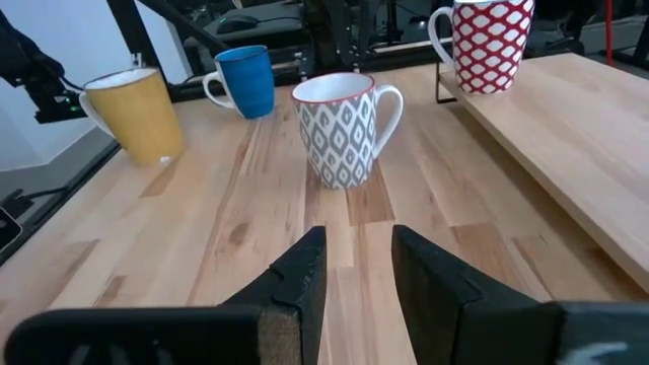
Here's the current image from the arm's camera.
Estimate the distance from the camera to the point at column 177, row 166. Answer in centimetres.
45.8
Find how much deeper the point at column 551, row 63 is than the point at column 516, row 203 in this image. Answer in centimetres.
15.2
Estimate the real-world distance between the point at column 177, row 166 and the point at column 50, row 83. Answer in centimetres.
46.5
Work out how far the point at column 329, row 273 is from the camera's viewpoint. Answer in centimetres.
27.0
What's the camera's distance to the point at column 11, row 148? Answer in centimetres.
243.0
Need depth of the point at column 414, row 148 from the camera. Answer in centimetres.
41.2
please estimate depth for the point at column 50, row 83
Answer in centimetres.
67.5
Checking: how far is the point at column 329, row 273 from the point at column 11, row 148? Answer in centimetres.
322.7
